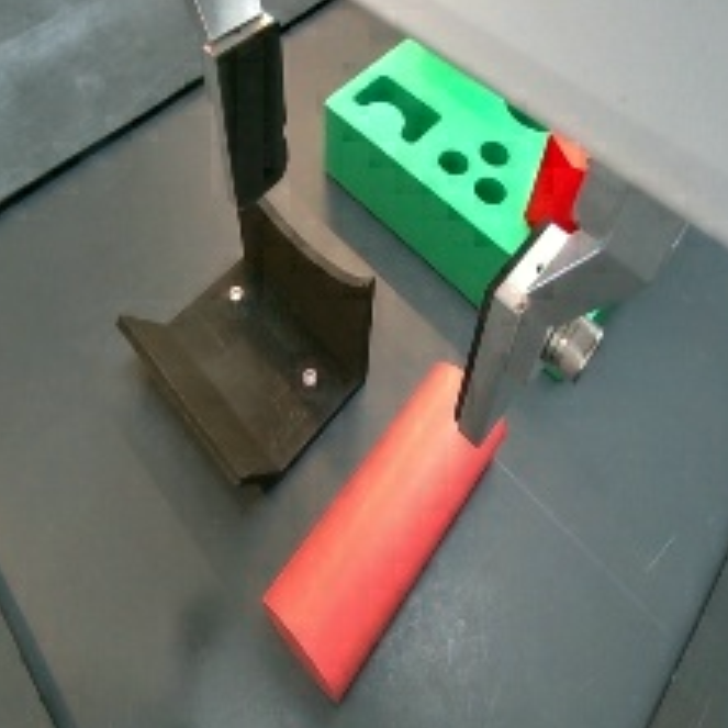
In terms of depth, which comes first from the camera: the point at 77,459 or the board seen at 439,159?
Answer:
the point at 77,459
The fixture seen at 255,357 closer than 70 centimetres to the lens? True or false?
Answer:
true
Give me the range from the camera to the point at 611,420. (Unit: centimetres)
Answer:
roughly 34.4 centimetres
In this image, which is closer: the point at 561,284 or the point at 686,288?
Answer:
the point at 561,284
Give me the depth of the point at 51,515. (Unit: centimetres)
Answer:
roughly 29.1 centimetres
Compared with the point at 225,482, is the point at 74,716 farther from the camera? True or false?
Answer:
false
